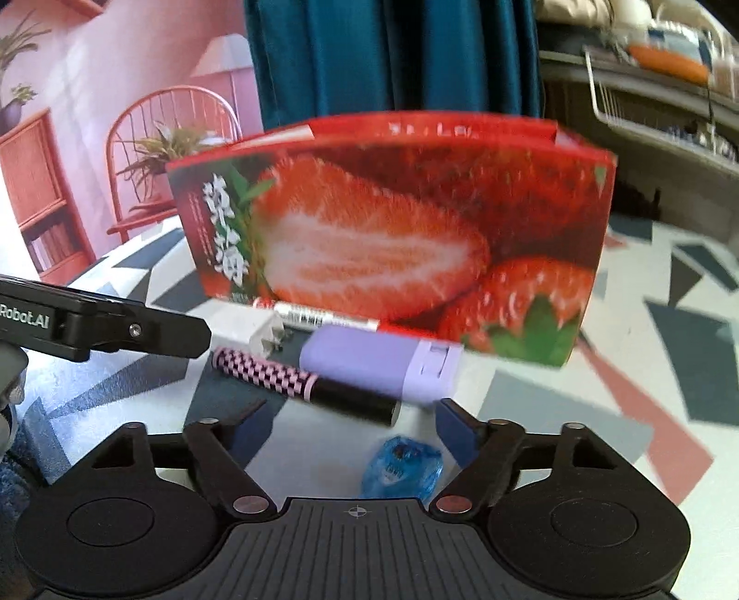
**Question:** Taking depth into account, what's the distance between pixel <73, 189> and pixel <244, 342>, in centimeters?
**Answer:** 92 cm

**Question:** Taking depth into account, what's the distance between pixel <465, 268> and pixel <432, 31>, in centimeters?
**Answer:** 45 cm

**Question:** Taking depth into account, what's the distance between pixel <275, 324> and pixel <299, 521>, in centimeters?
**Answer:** 18 cm

